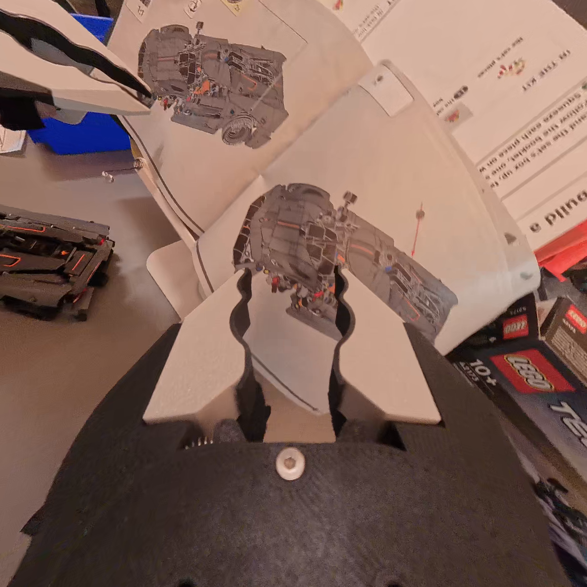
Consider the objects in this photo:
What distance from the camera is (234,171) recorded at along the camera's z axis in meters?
0.21

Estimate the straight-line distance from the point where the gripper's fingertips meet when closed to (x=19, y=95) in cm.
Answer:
21.4

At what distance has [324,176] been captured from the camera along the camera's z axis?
176mm

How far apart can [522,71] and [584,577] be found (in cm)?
49.6

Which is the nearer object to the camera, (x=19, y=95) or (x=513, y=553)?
(x=513, y=553)

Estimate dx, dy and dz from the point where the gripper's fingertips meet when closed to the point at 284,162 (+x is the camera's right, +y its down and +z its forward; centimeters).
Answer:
(-0.7, -8.7, 3.9)

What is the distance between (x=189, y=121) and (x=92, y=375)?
317 mm

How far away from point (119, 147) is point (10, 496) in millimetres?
520

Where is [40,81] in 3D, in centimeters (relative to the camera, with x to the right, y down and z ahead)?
(-16.8, -14.1, 16.3)

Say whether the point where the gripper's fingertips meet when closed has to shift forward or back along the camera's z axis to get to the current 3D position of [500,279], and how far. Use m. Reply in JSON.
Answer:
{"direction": "forward", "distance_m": 0.021}

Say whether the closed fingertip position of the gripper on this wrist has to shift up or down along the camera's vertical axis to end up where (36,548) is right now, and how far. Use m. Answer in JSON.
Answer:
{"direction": "down", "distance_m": 0.058}

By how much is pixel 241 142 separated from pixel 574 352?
0.31 metres

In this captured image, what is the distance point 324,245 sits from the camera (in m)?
0.17

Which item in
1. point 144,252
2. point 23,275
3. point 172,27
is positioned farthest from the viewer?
point 144,252

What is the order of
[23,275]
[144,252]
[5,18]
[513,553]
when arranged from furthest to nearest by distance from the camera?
[144,252] > [23,275] > [5,18] > [513,553]

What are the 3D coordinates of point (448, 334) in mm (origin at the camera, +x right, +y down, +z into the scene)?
(125, 33, 198)

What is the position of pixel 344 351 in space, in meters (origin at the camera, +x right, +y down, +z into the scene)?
(0.016, 0.019, 0.080)

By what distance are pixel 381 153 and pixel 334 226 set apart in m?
0.06

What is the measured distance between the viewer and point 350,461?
0.05 m

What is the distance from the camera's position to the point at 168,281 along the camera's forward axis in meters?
0.39

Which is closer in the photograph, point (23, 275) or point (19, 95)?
point (19, 95)

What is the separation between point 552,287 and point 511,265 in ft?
5.29

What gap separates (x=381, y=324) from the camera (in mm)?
91

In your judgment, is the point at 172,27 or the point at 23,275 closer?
the point at 172,27

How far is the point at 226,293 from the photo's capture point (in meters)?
0.11

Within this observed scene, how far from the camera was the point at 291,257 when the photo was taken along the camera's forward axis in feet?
0.58

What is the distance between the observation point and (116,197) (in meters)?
0.42
